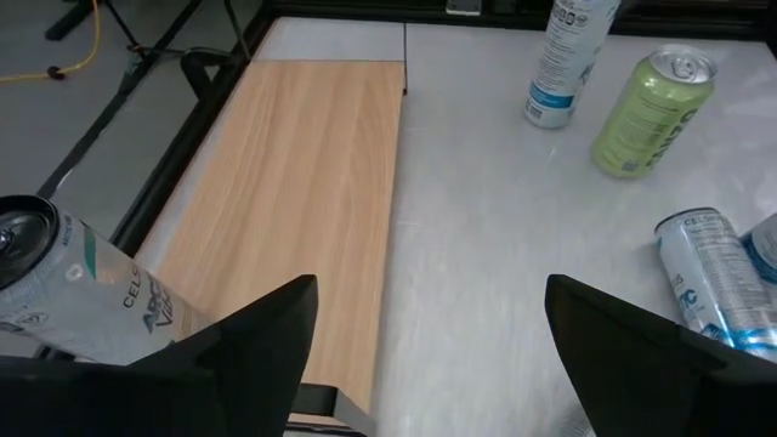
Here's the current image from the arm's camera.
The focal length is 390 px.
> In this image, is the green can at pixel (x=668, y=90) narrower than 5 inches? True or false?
True
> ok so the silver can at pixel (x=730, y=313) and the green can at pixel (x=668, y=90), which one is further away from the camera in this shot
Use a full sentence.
Of the two, the silver can at pixel (x=730, y=313) and the green can at pixel (x=668, y=90), the farther is the green can.
